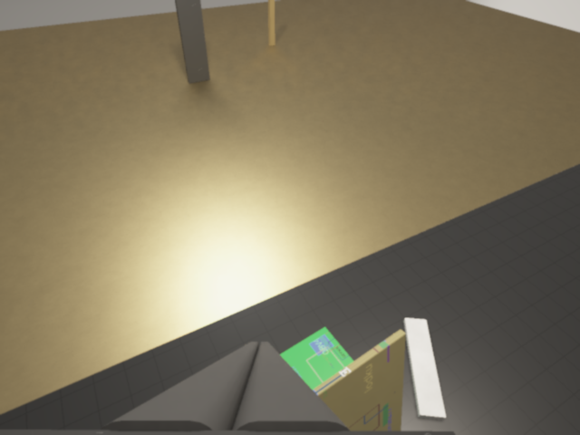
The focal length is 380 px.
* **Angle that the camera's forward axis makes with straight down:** 48°
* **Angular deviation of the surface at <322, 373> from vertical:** 90°
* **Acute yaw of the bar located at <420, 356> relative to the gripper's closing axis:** 85°
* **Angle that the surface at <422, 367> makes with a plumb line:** 90°
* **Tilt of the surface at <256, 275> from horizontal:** 0°
